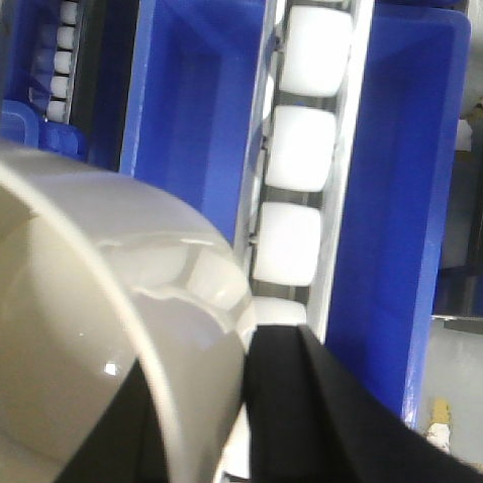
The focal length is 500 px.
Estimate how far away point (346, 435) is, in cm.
7.5
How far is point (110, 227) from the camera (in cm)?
8.4
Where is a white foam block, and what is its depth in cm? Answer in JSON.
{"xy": [318, 42], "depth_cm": 19.2}
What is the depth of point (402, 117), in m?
0.62
